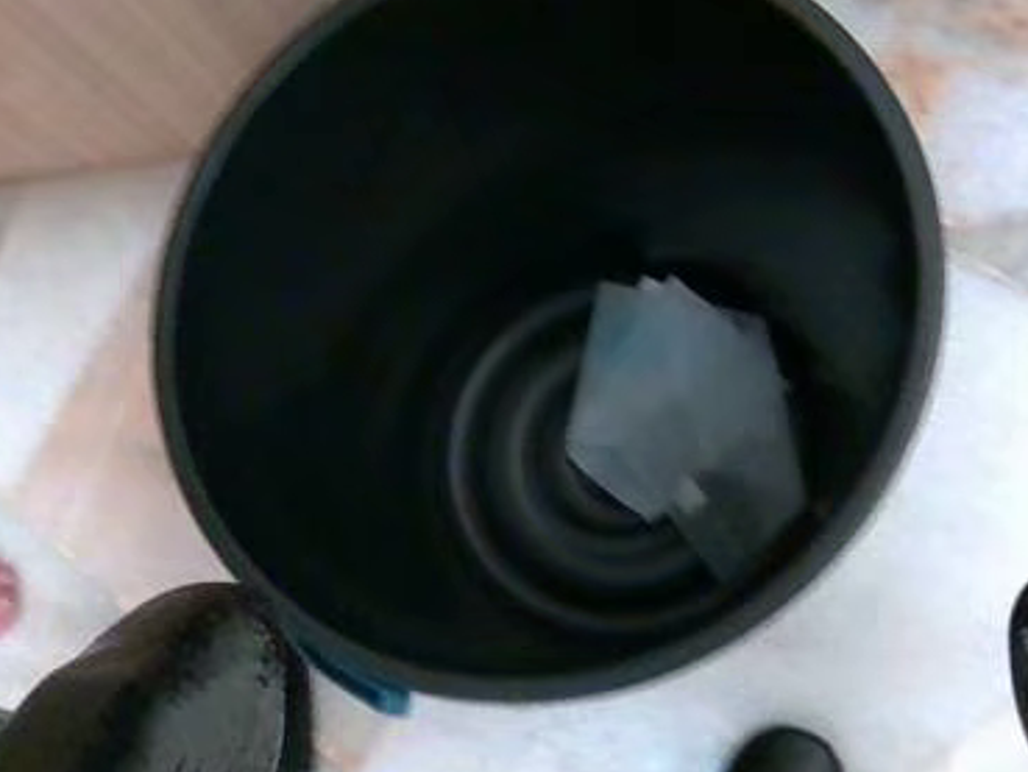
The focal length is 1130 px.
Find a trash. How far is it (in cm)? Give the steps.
Pixel: (672, 416)
Opposite edges: (621, 504), (759, 318)
Size in the image = √((759 − 621)² + (504 − 318)²) = 232 px
True size ≈ 12.8 cm
Distance from the camera = focal length × true size ÷ size in the image = 1130 × 12.8 ÷ 232 = 62.3 cm
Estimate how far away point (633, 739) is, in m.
0.64
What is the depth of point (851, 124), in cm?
38.1
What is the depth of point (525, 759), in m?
0.66
